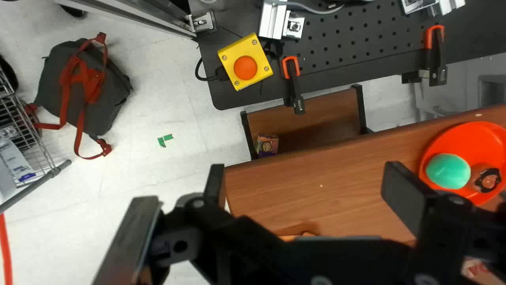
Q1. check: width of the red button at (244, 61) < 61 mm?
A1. yes

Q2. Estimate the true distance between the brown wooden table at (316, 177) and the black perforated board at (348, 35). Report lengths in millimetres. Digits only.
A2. 271

